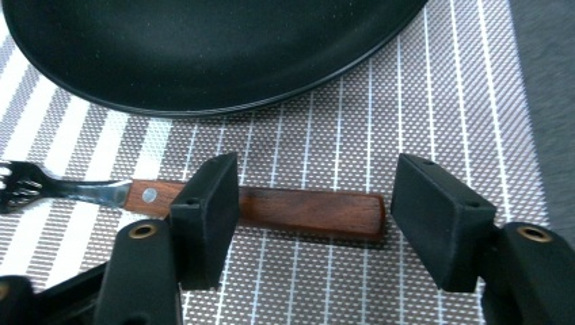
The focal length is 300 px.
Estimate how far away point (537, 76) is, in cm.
12.5
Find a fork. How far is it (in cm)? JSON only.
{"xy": [299, 211], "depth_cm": 10.5}
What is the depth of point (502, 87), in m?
0.125
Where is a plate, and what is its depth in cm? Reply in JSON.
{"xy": [204, 46], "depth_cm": 13.7}
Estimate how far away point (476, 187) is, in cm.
11.2
